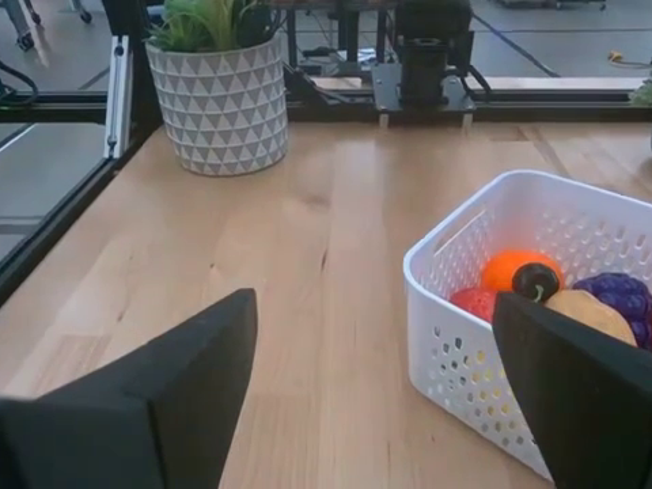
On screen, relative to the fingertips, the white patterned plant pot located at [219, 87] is higher.
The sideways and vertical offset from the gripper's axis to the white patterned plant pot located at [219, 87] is 4.8 inches to the left and 1.8 inches up.
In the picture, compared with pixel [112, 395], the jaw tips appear higher.
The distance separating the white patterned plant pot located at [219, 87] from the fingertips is 14.3 inches.
